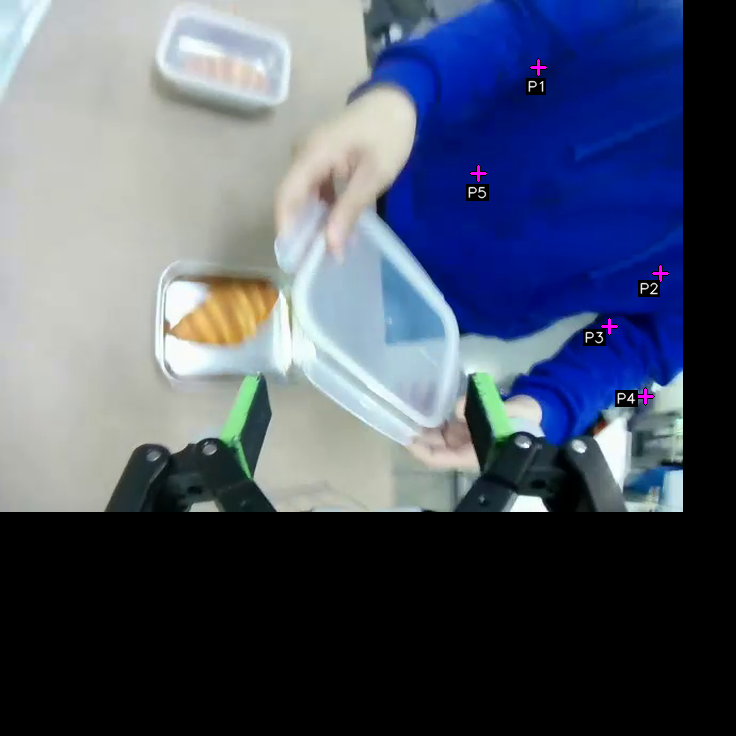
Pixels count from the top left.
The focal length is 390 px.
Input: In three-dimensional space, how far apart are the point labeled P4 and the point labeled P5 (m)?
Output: 1.943 m
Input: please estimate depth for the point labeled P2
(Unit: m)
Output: 0.336 m
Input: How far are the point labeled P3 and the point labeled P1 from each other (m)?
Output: 0.328 m
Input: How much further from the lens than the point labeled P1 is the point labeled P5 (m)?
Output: 0.107 m
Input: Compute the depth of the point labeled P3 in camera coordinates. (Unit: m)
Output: 0.408 m
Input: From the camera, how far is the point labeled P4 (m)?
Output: 1.503 m
